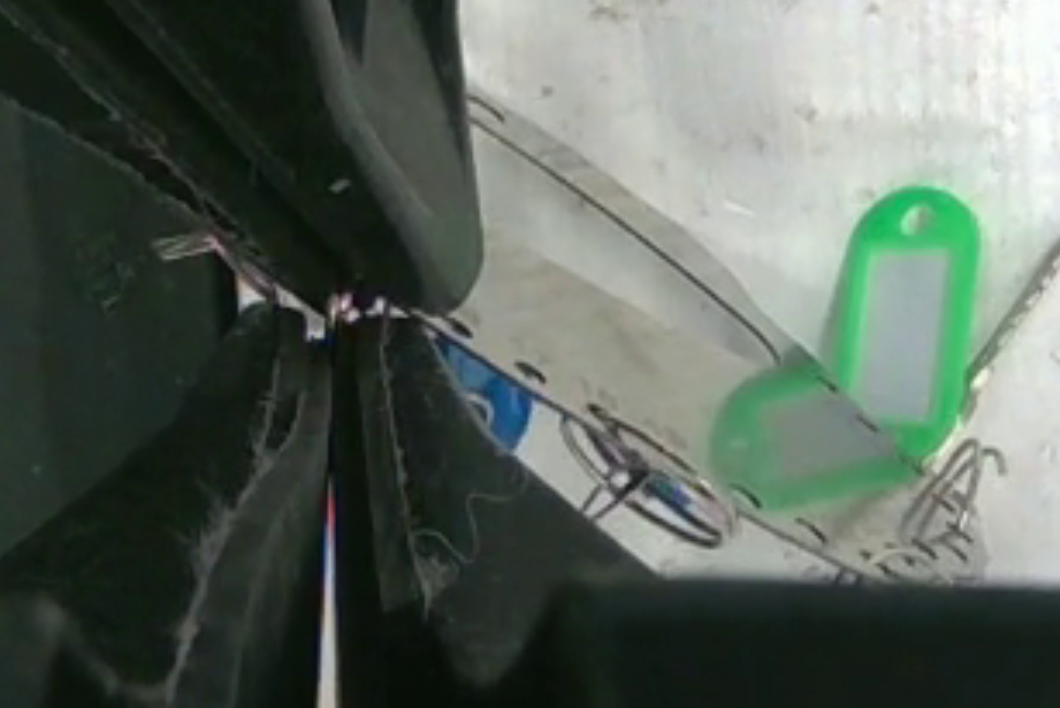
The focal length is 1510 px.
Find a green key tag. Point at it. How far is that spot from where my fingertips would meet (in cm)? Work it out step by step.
Where the fingertips would meet: at (328, 334), depth ≈ 14.9 cm
Green key tag: at (802, 454), depth ≈ 27.0 cm
Forward = object depth - fingertip depth = 27.0 - 14.9 = 12.1 cm
Right of the fingertips ≈ 8.3 cm
Down from the fingertips ≈ 3.7 cm
Total distance = sqrt(forward^2 + right^2 + down^2) = sqrt(12.1^2 + 8.3^2 + 3.7^2) = 15.1 cm
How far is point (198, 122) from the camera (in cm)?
12.0
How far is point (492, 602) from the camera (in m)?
0.076
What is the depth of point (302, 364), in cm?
12.6
